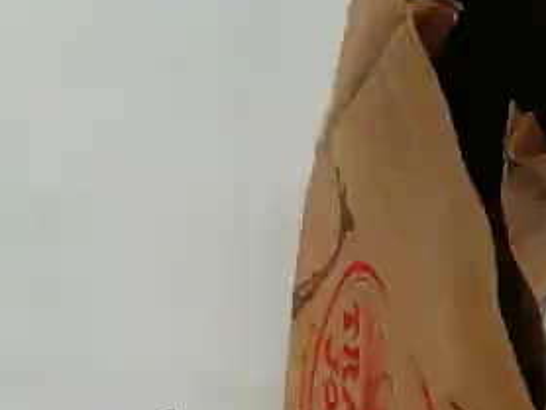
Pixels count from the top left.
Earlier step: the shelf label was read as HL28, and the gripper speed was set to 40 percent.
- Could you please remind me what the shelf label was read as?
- HL28
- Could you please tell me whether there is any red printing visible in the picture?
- Yes, there is.
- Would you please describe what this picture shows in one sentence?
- A brown paper bag with red lettering and a dark printed design stands beside a plain pale surface, with a dark area at the upper right.
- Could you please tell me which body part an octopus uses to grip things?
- Its suckered arms
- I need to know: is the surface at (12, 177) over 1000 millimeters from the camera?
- no
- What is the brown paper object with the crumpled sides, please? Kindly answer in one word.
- Bag
